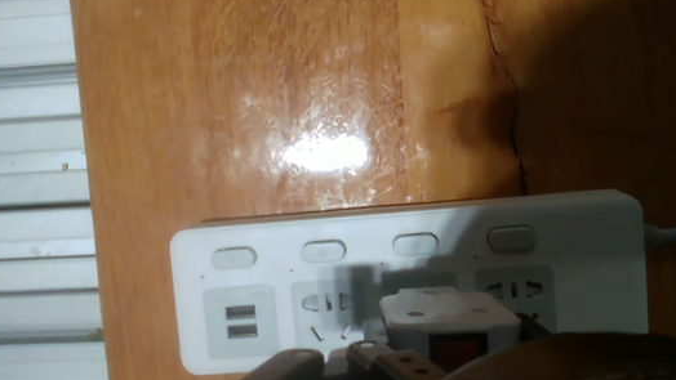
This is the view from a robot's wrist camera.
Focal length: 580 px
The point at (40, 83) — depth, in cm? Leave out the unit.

31.0

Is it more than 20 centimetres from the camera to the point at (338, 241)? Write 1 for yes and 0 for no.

1

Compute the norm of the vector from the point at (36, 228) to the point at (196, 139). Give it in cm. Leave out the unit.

10.2

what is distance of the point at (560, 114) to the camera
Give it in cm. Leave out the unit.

28.6

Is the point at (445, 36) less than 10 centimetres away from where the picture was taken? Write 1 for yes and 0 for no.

0

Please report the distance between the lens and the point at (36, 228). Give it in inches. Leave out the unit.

12.5

